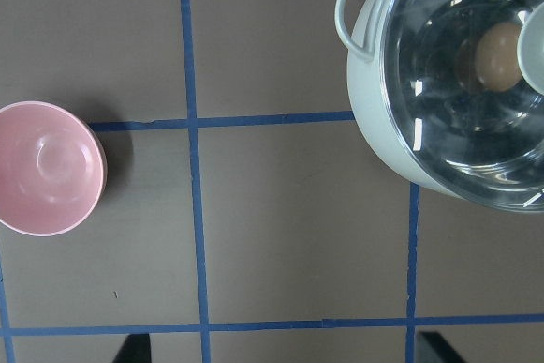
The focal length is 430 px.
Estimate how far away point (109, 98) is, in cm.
47.0
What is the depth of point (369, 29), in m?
0.346
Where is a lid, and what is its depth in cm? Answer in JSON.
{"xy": [467, 113], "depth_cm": 41.7}
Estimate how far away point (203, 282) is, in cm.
50.1
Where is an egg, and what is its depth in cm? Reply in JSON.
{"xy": [497, 63], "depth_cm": 38.2}
